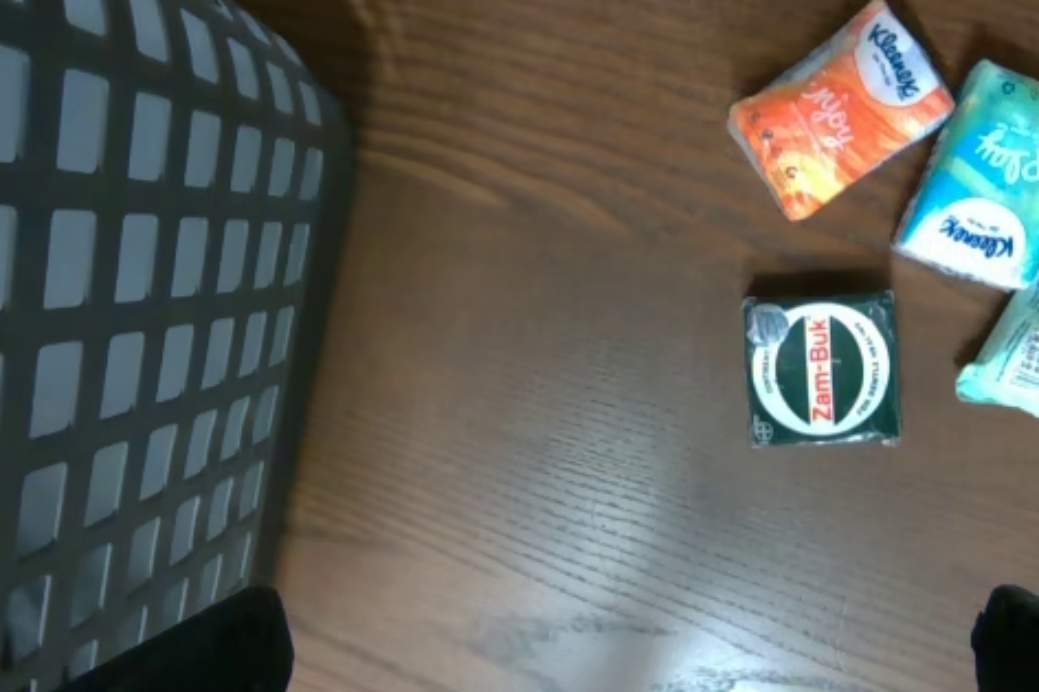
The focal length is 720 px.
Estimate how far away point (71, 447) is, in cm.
20.2
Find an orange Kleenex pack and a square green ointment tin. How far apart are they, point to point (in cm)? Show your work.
Orange Kleenex pack: pixel (862, 99), depth ≈ 26.9 cm
Square green ointment tin: pixel (822, 341), depth ≈ 29.4 cm
Gap in the image plane ≈ 9.1 cm
Depth gap = 29.4 − 26.9 = 2.5 cm
Straight-line distance = √(gap in the image plane² + depth gap²) = √(9.1² + 2.5²) = 9.4 cm
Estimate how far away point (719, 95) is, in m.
0.311
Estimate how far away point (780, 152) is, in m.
0.279
